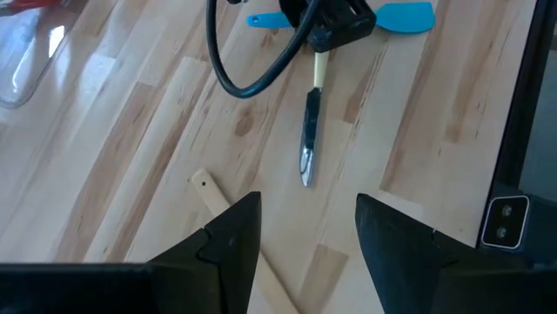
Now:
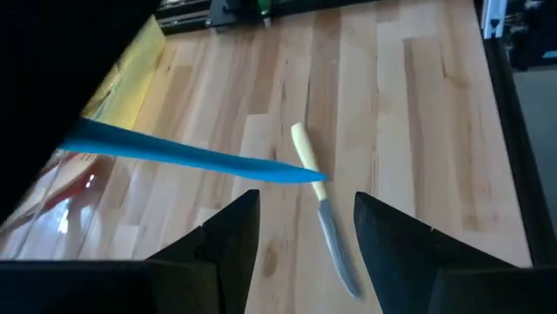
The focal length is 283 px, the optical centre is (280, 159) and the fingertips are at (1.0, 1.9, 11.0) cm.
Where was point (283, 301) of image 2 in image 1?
[248, 161]
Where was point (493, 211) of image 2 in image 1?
[478, 128]
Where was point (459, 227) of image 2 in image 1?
[442, 135]
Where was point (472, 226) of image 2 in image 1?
[453, 137]
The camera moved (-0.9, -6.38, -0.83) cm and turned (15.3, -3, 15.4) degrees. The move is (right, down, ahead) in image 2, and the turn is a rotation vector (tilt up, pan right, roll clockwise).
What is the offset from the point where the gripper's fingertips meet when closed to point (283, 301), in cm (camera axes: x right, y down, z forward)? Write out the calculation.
Match in image 1: (248, 161)
Lens distortion: small
Without the rotation = (248, 161) rotated by (-15.3, 3, -15.4) degrees = (274, 244)
Parallax in y = 244 - 301 = -57 px
Pixels from centre = 244 - 159 = 85 px
Depth = (focal length * move down - pixels from centre * move ahead) / parallax = (283 * (-6.38) - 85 * (-0.83)) / (-57) = (-1805.54 - (-70.55)) / (-57) = -1734.99 / (-57) = 30.4 cm
Right of the camera = (x - centre x) * depth / focal length = (283 - 280) * 30.4 / 283 = 0.3 cm
Down from the camera = (y - centre y) * depth / focal length = (301 - 159) * 30.4 / 283 = 15.3 cm
From the fingertips = (right, down, depth) - fingertips = (0.3, 15.3, 30.4) - (1.0, 1.9, 11.0) = (-0.7, 13.4, 19.4) cm
Between the fingers? no
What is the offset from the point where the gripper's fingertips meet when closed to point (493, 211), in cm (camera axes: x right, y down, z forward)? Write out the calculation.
Match in image 1: (478, 128)
Lens distortion: small
Without the rotation = (478, 128) rotated by (-15.3, 3, -15.4) degrees = (491, 148)
Parallax in y = 148 - 211 = -63 px
Pixels from centre = 148 - 159 = -11 px
Depth = (focal length * move down - pixels from centre * move ahead) / parallax = (283 * (-6.38) - (-11) * (-0.83)) / (-63) = (-1805.54 - 9.13) / (-63) = -1814.67 / (-63) = 28.8 cm
Right of the camera: about 21.9 cm
Down from the camera: about 5.4 cm
From the fingertips = (right, down, depth) - fingertips = (21.9, 5.4, 28.8) - (1.0, 1.9, 11.0) = (20.9, 3.5, 17.8) cm
Between the fingers? no
